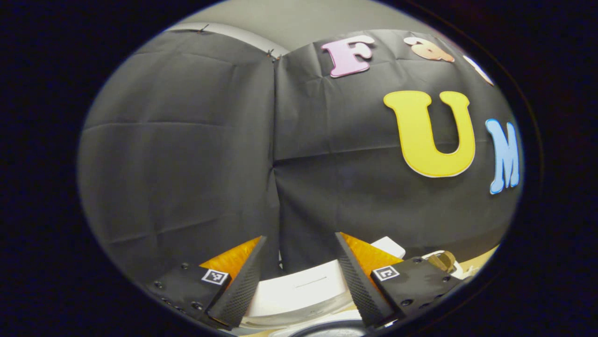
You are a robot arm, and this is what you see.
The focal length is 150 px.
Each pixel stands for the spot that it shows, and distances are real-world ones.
Could you work out the distance between the spot at x=312, y=83 and the spot at x=323, y=93?
Answer:
4.5 inches
hey which is further back, the spot at x=323, y=93 or the spot at x=384, y=212
Answer:
The spot at x=323, y=93
I need to know if the spot at x=287, y=175 is closer than 10 inches to the camera.
Answer:
No
What's the distance to the spot at x=302, y=88 from the camera position?
Answer:
25.6 inches
Please tell me the depth of the spot at x=404, y=117 as seen from the camera.
Answer:
14.3 inches
